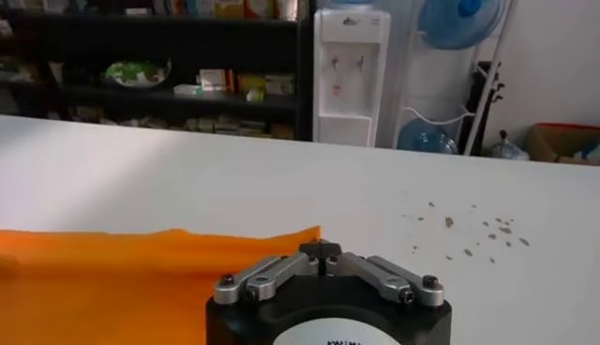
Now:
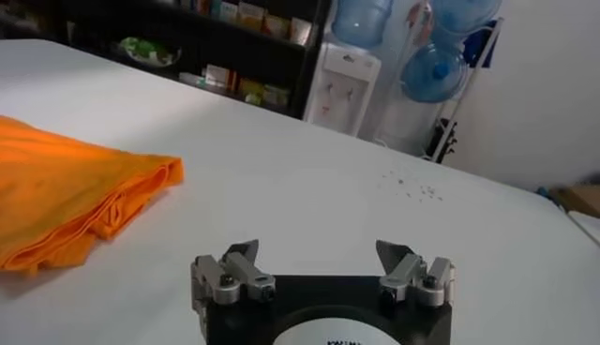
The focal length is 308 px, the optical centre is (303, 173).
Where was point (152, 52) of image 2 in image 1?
[139, 74]
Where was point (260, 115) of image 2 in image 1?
[227, 149]
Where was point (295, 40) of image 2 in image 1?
[285, 17]
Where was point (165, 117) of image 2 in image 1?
[81, 200]
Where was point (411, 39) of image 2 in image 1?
out of view
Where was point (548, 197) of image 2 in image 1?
out of view
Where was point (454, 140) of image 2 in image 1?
[500, 84]
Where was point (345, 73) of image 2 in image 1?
[349, 41]
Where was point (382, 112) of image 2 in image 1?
[404, 72]
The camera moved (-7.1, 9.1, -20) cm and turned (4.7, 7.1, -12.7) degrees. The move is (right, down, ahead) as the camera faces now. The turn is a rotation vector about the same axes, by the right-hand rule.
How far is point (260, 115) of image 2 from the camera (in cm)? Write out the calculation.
Same point in image 1: (227, 149)
Lens distortion: small
Without the rotation = (227, 149) rotated by (-4.7, -7.1, 12.7) degrees = (191, 153)
Parallax in x = 191 - 260 = -69 px
Pixels from centre = 191 - 303 = -112 px
Depth = (focal length * move right - pixels from centre * move ahead) / parallax = (308 * (-7.1) - (-112) * (-20)) / (-69) = (-2186.8 - 2240) / (-69) = -4426.8 / (-69) = 64.2 cm
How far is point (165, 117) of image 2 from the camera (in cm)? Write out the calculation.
Same point in image 1: (81, 200)
Lens distortion: small
Without the rotation = (81, 200) rotated by (-4.7, -7.1, 12.7) degrees = (12, 170)
Parallax in x = 12 - 165 = -153 px
Pixels from centre = 12 - 303 = -291 px
Depth = (focal length * move right - pixels from centre * move ahead) / parallax = (308 * (-7.1) - (-291) * (-20)) / (-153) = (-2186.8 - 5820) / (-153) = -8006.8 / (-153) = 52.3 cm
